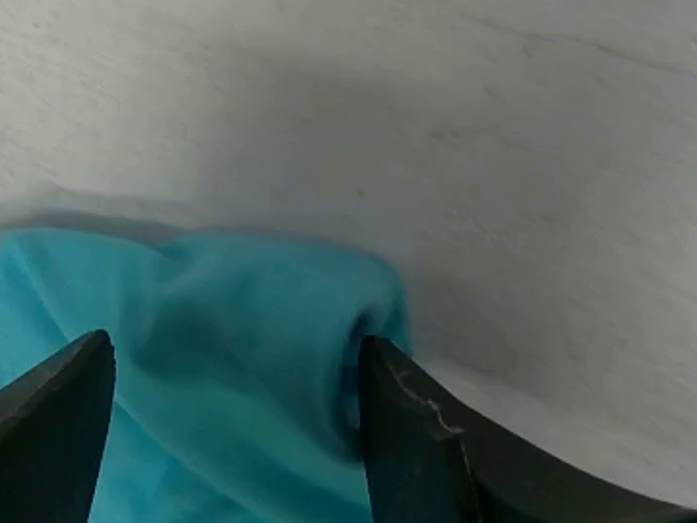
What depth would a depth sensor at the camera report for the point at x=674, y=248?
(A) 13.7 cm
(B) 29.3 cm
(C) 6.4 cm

A

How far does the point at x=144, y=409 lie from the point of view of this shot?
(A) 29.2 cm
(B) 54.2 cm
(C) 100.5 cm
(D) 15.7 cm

D

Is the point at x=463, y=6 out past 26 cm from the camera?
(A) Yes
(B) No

B

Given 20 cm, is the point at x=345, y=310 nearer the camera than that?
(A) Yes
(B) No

A

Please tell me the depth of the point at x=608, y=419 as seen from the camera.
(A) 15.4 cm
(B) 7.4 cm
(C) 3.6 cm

A

